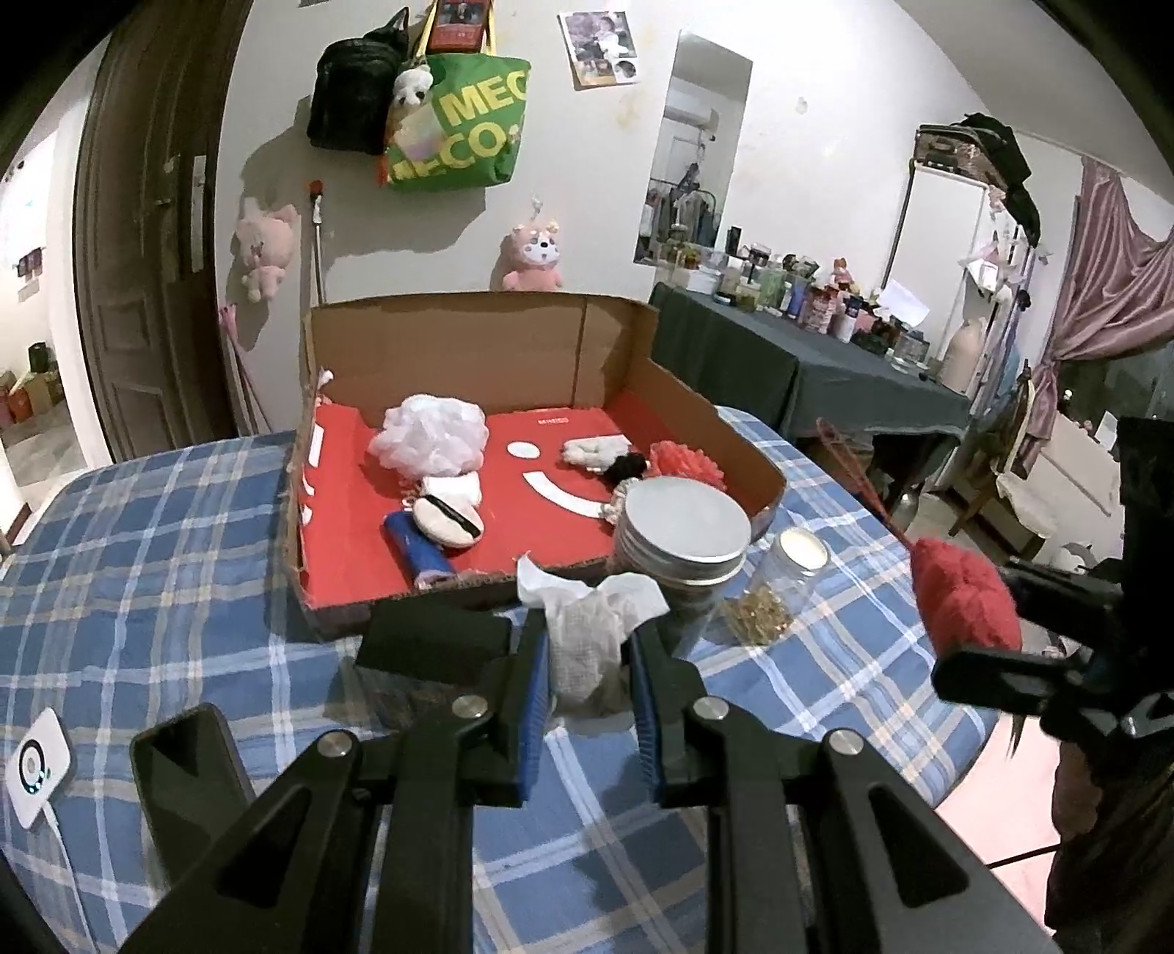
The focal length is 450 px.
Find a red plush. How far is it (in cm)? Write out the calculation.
Pixel: (670, 459)
Edge pixels: (649, 456), (721, 470)
Apparent span = sqrt((721 - 649)**2 + (470 - 456)**2) = 73 px
Physical span ~ 6.3 cm
Distance from the camera = focal length * physical span / apparent span = 450 * 6.3 / 73 = 38.8 cm
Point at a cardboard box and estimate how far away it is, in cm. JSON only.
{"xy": [572, 359], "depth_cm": 48.5}
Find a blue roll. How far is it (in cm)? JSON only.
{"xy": [430, 568], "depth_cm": 27.8}
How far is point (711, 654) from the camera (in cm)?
28.3
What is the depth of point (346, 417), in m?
0.39
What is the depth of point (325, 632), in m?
0.23
